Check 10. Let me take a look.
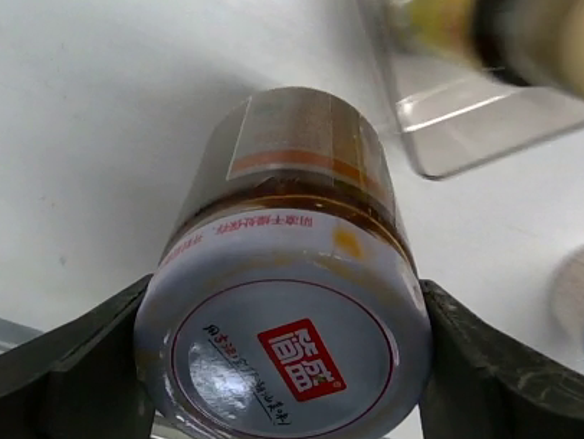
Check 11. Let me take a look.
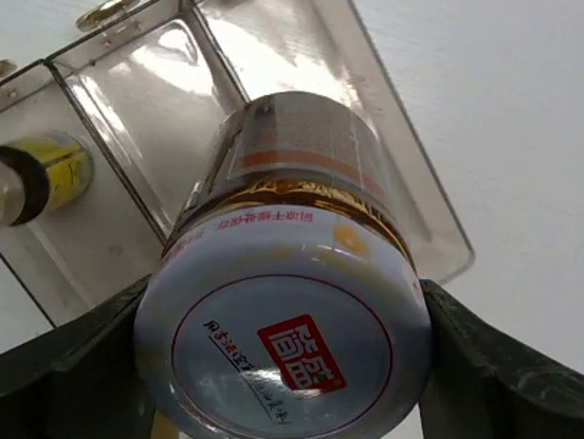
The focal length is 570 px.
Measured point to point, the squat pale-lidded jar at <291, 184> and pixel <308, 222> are 1.5 centimetres apart.
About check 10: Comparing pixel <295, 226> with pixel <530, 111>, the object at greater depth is pixel <530, 111>.
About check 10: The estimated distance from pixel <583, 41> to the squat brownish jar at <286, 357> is 8.7 centimetres.
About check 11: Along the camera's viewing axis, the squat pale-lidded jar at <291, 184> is 11.6 centimetres out.
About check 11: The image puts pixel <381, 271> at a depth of 10.3 centimetres.
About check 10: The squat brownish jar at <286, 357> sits 10.8 centimetres from the camera.
